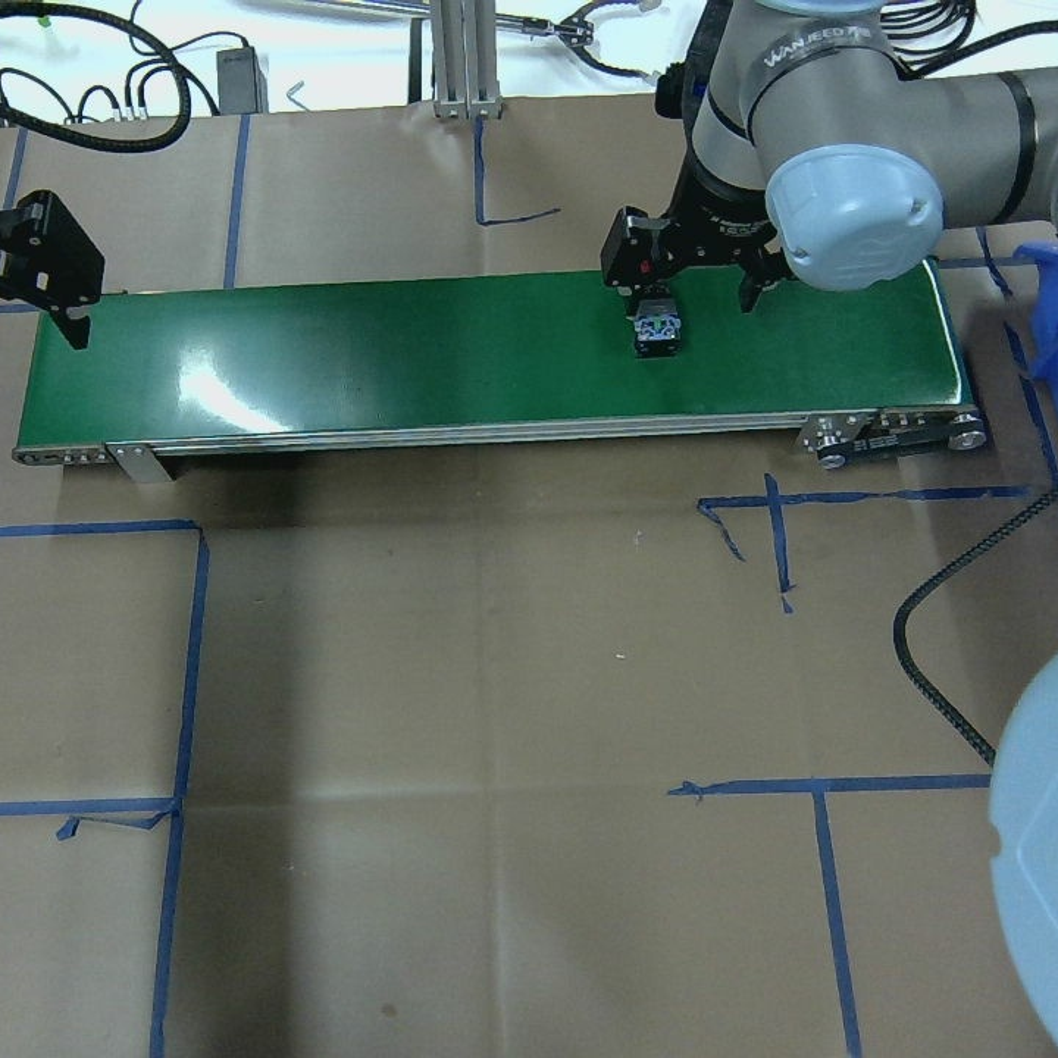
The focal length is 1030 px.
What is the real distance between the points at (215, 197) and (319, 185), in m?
0.107
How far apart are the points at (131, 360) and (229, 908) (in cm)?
46.0
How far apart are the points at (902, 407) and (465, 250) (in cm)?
42.9
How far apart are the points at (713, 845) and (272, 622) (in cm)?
39.2
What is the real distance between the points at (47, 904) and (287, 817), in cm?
18.8
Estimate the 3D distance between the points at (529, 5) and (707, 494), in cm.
71.5
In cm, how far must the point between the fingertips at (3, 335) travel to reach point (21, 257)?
7.6
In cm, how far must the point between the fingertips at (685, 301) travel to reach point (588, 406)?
11.2
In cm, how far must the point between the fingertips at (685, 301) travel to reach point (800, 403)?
12.6
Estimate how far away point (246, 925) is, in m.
0.759
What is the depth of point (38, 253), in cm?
50.2
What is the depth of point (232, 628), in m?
0.855
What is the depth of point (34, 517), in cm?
90.7
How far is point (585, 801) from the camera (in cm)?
77.9
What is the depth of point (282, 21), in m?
1.259
